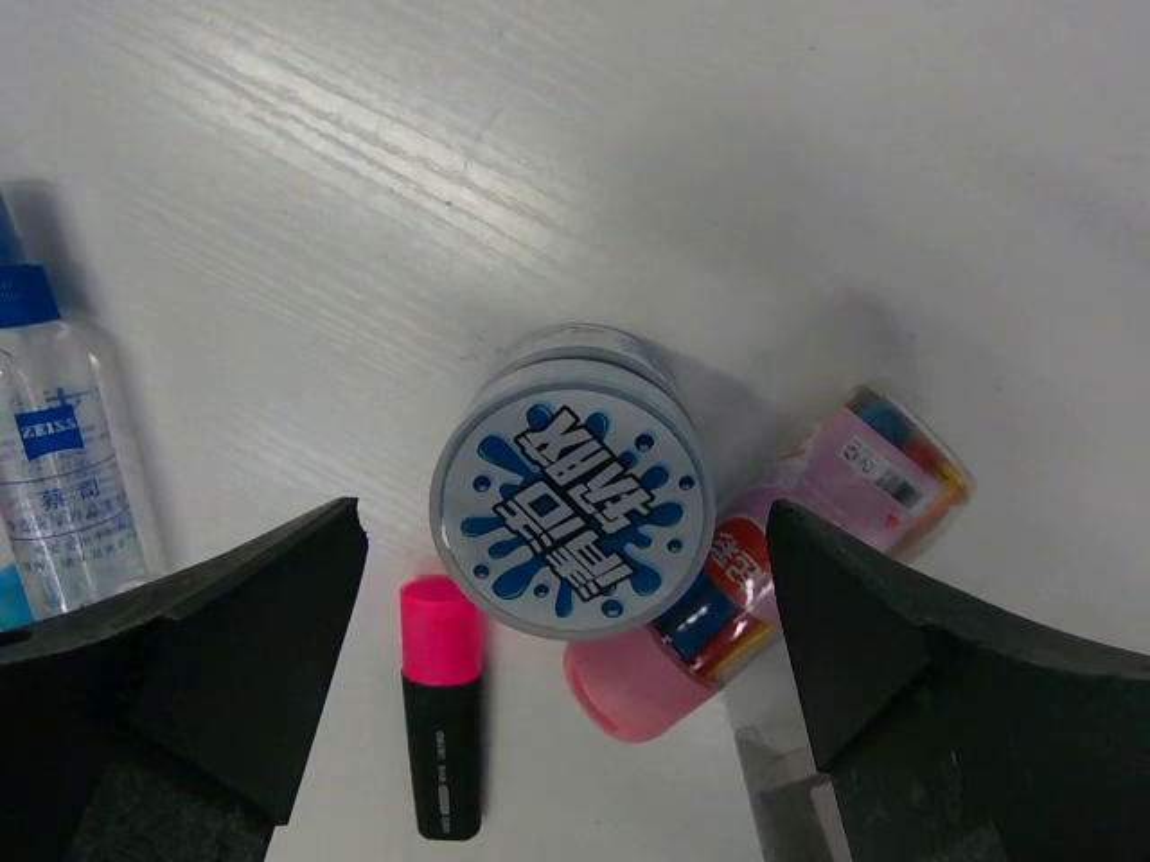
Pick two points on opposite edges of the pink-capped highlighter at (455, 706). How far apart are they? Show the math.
Actual size ~ 2.6 cm
Edge pixels: (405, 708), (483, 706)
Size in pixels = sqrt((483 - 405)**2 + (708 - 706)**2) = 78 px
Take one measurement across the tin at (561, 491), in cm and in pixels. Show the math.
Actual size ~ 6.2 cm
Edge pixels: (435, 542), (696, 438)
Size in pixels = sqrt((696 - 435)**2 + (542 - 438)**2) = 281 px
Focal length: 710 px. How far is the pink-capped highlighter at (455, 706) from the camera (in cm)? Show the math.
Distance from the camera = focal length * actual size / size in pixels = 710 * 2.6 / 78 = 23.7 cm
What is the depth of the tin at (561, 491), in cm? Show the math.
Distance from the camera = focal length * actual size / size in pixels = 710 * 6.2 / 281 = 15.7 cm
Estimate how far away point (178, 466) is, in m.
0.227
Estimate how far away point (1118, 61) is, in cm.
19.1
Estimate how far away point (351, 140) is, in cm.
19.8
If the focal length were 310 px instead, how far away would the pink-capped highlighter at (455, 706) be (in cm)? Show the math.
Distance from the camera = focal length * actual size / size in pixels = 310 * 2.6 / 78 = 10.3 cm
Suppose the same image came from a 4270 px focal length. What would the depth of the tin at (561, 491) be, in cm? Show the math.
Distance from the camera = focal length * actual size / size in pixels = 4270 * 6.2 / 281 = 94.2 cm
